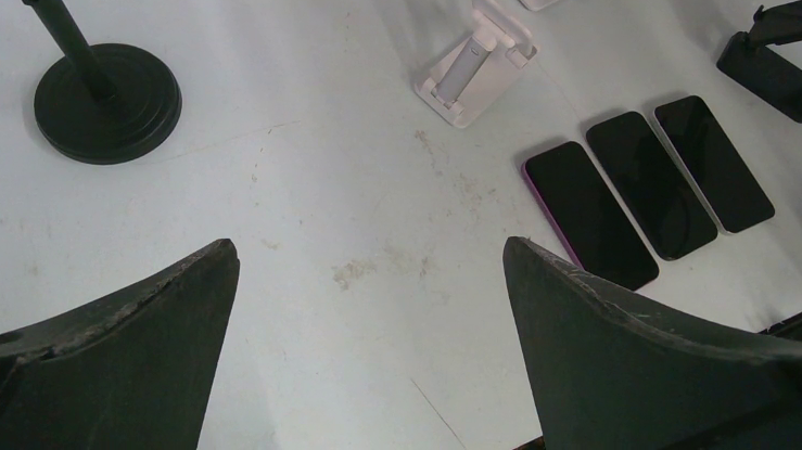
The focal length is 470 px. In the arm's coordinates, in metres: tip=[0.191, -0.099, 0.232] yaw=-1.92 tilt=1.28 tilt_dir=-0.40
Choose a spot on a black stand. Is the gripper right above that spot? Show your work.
Black stand: at (110, 94)
Going straight down, the gripper lands at: (324, 328)
Error right in the image ~ -0.184 m
Error up in the image ~ 0.180 m
Image right, in the arm's axes = (cos(yaw), sin(yaw)) = (cos(-1.92), sin(-1.92)) = (-0.342, -0.940)
Image up, in the arm's axes = (-sin(yaw), cos(yaw)) = (0.940, -0.342)
Move = error right * image right + error up * image up = -0.184 * (-0.342, -0.940) + 0.180 * (0.940, -0.342) = (0.232, 0.111) m
Goal = tip + move = (0.191, -0.099) + (0.232, 0.111) = (0.423, 0.012) m
Length of the move = sqrt(0.232**2 + 0.111**2) = 0.257 m
Lined up (within 0.02 m)? 0.257 >= 0.02, so no
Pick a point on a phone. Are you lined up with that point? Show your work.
Phone: at (592, 225)
Going straight down, the gripper lands at: (324, 328)
Error right in the image ~ 0.238 m
Error up in the image ~ 0.092 m
Image right, in the arm's axes = (cos(yaw), sin(yaw)) = (cos(-1.92), sin(-1.92)) = (-0.342, -0.940)
Image up, in the arm's axes = (-sin(yaw), cos(yaw)) = (0.940, -0.342)
Move = error right * image right + error up * image up = 0.238 * (-0.342, -0.940) + 0.092 * (0.940, -0.342) = (0.005, -0.255) m
Goal = tip + move = (0.191, -0.099) + (0.005, -0.255) = (0.196, -0.354) m
Length of the move = sqrt(0.005**2 + (-0.255)**2) = 0.255 m
Lined up (within 0.02 m)? 0.255 >= 0.02, so no
